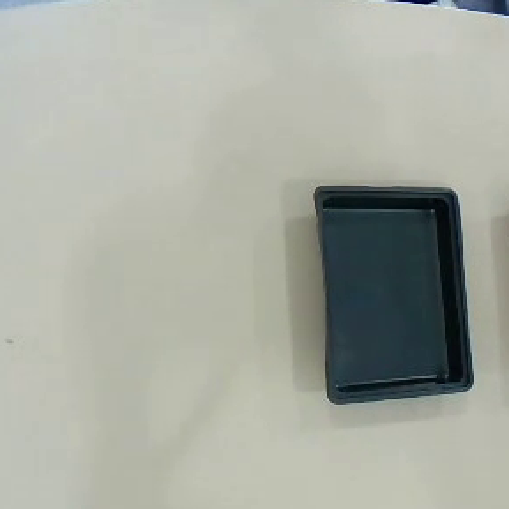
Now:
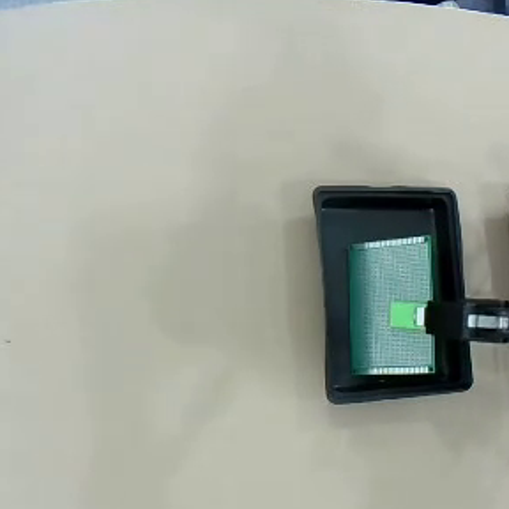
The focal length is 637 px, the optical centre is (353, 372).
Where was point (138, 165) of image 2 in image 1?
[140, 165]
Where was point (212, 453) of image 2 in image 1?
[214, 453]
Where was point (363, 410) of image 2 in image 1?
[365, 410]
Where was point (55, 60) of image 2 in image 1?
[57, 60]
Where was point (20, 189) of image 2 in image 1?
[21, 189]
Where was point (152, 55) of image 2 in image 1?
[154, 55]
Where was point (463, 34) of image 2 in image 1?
[466, 36]
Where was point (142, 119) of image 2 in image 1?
[143, 119]
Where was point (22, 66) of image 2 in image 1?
[23, 65]
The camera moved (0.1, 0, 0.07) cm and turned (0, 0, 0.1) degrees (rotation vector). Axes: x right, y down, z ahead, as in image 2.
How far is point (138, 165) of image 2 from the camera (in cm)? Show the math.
In image 1: (140, 165)
Lens distortion: too large to triangulate
Depth by eye ≈ 52.1 cm
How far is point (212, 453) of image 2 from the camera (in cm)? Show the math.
In image 1: (214, 453)
Lens distortion: small
Corrected for the turn = (214, 453) rotated by (0, 0, -0.1) degrees = (214, 453)
Parallax in x = 214 - 212 = 2 px, too small to triangulate
Depth by eye ≈ 54.4 cm
